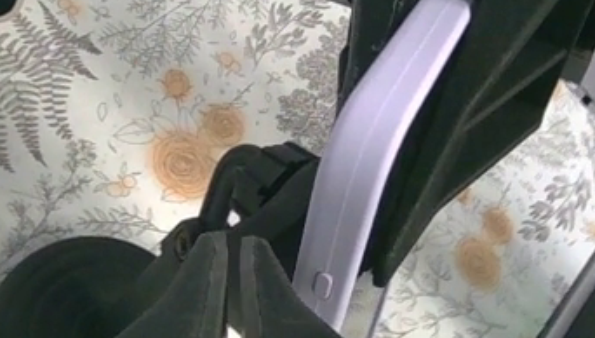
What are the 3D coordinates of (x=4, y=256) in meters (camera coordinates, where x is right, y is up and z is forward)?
(-0.147, -0.044, 0.367)

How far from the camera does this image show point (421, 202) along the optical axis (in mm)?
169

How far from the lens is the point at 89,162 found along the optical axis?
16.24 inches

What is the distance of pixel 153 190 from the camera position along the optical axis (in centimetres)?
42.6

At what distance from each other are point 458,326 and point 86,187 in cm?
25.6

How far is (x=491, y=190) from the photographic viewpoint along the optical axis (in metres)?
0.569

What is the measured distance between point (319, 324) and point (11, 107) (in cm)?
34.9

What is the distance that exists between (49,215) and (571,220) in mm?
405

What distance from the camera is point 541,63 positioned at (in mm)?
193

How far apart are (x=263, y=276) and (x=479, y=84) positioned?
0.072m

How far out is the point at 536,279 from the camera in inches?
21.68

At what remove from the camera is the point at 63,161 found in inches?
15.95

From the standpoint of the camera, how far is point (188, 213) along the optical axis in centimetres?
43.0

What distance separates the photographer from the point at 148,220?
416mm

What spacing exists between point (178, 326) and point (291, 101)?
1.363 ft

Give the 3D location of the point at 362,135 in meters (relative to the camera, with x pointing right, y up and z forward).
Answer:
(0.011, 0.006, 0.131)

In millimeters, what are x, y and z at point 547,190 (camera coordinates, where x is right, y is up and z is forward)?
(195, -17, 601)
